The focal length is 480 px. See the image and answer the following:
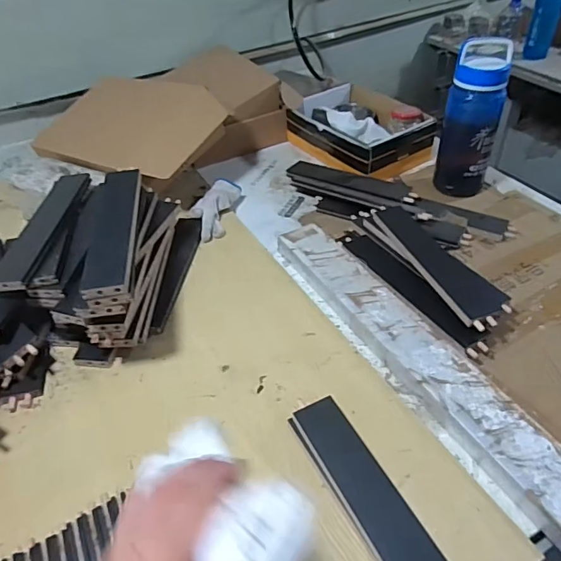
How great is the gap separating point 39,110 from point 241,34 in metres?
0.630

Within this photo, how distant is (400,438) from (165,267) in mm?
482

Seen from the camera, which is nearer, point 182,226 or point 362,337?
point 362,337

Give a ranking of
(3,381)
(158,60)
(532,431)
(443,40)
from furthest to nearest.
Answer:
(443,40) > (158,60) > (3,381) > (532,431)

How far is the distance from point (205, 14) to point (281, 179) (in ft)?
2.154

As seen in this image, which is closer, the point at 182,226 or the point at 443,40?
the point at 182,226

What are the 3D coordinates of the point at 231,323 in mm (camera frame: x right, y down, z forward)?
(-77, 68, 753)

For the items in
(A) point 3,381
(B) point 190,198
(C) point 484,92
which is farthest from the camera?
(B) point 190,198

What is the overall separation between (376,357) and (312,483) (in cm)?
21.3

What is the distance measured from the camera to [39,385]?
0.679m

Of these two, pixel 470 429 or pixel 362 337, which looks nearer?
pixel 470 429

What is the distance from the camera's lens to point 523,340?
0.700 m

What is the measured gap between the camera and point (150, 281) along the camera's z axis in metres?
0.773

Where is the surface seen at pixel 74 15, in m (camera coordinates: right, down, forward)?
(-0.573, -0.736, 1.331)

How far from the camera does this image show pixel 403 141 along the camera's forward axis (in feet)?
3.525

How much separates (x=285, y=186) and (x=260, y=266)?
0.965 ft

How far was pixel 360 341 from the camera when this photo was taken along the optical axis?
727mm

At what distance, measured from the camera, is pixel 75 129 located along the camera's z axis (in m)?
1.060

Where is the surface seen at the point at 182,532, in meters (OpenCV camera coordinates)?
(-0.057, 0.147, 0.279)

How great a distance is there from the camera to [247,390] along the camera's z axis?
25.99 inches

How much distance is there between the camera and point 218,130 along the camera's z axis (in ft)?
3.306

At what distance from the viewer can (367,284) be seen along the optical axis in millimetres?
768

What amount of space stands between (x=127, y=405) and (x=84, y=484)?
11.0 cm
